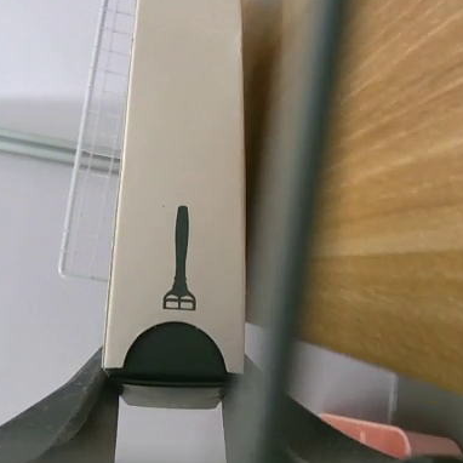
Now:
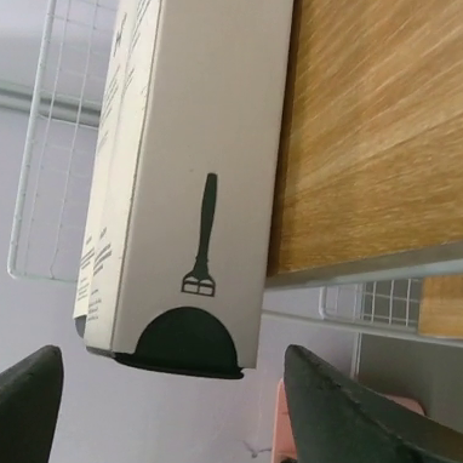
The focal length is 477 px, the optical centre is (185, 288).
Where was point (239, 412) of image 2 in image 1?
hidden
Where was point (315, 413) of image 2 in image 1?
on the gripper
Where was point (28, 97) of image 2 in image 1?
[73, 151]
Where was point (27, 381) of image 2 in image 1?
on the gripper
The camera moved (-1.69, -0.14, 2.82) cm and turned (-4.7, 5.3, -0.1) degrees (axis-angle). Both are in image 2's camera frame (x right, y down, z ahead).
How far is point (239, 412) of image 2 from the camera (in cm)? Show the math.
Match in image 1: hidden, so can't triangulate
Estimated depth: about 74.2 cm
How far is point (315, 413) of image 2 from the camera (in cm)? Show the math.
Match in image 1: it moves with the camera, so can't triangulate
Estimated depth: about 11.6 cm
